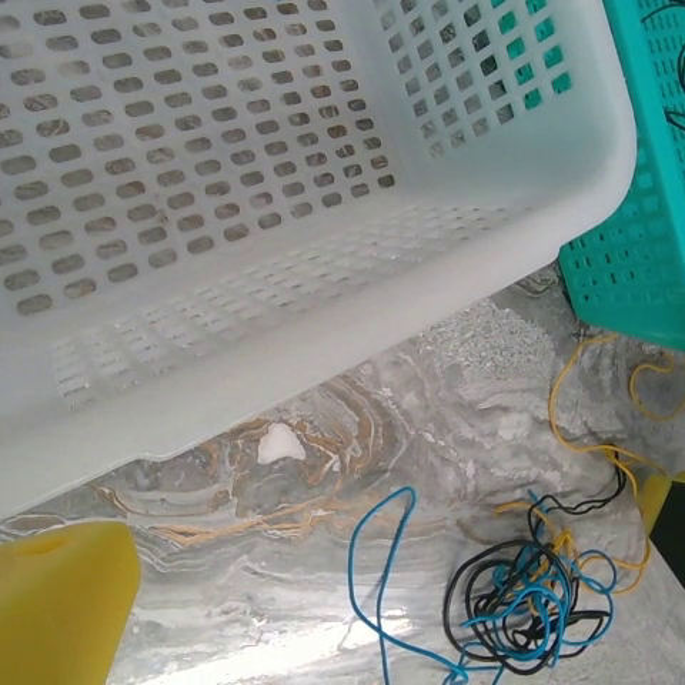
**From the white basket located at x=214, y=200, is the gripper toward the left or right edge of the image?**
Right.

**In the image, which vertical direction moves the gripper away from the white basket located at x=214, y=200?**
Down.

